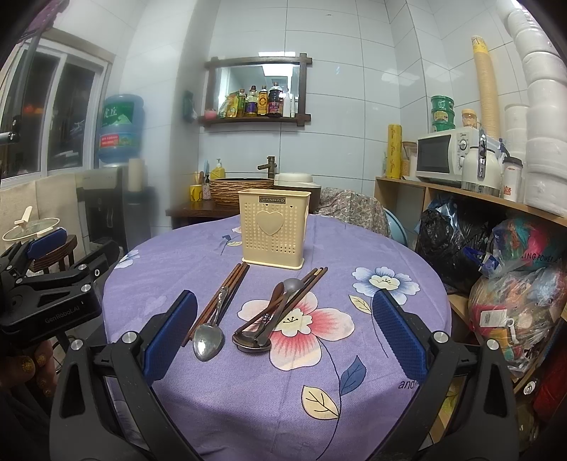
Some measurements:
Which is closer to the camera if you compare the surface at column 365, row 71 and the surface at column 430, row 320?
=> The surface at column 430, row 320.
The surface at column 156, row 109 and the surface at column 458, row 259: which of them is farther from the lens?
=> The surface at column 156, row 109.
For this image, determine the depth of the surface at column 454, row 182.
=> 72 cm.
Compute the depth of the surface at column 181, row 159 in camera coordinates.
=> 120 cm.
How far does the camera sit from the surface at column 369, row 272?
=> 43 cm.
